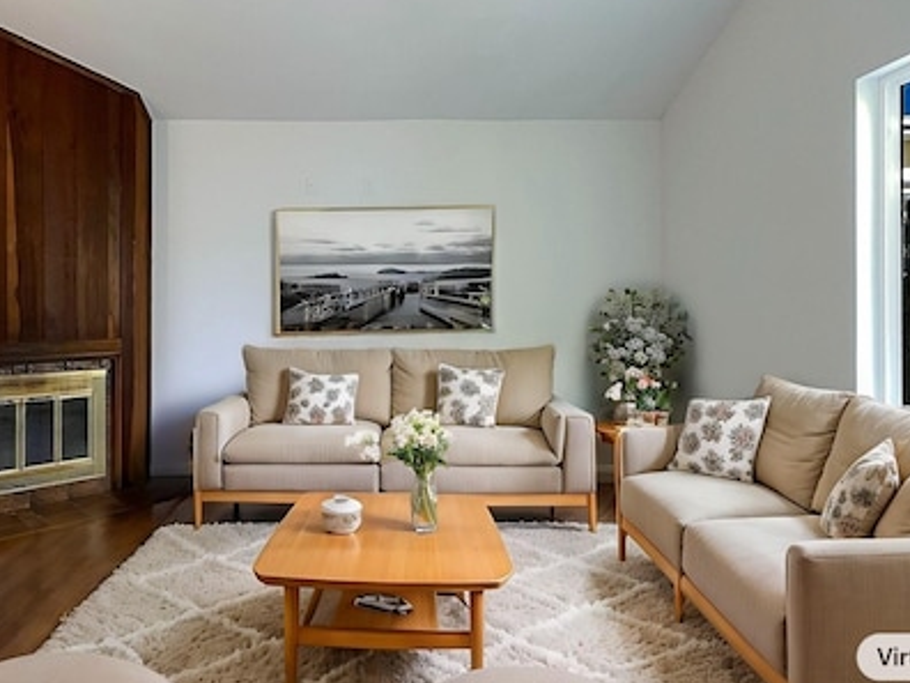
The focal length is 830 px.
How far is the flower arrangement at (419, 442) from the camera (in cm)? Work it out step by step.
Opposite edges: (419, 409), (419, 476)
Actual size ≈ 24.5 cm
Size in pixels = 476 − 409 = 67 px
Distance = focal length × actual size ÷ size in pixels = 830 × 24.5 ÷ 67 = 303.5 cm
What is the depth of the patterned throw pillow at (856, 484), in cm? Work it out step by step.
Opposite edges: (889, 438), (830, 537)
Actual size ≈ 35.2 cm
Size in pixels = √((889 − 830)² + (537 − 438)²) = 115 px
Distance = focal length × actual size ÷ size in pixels = 830 × 35.2 ÷ 115 = 254.1 cm
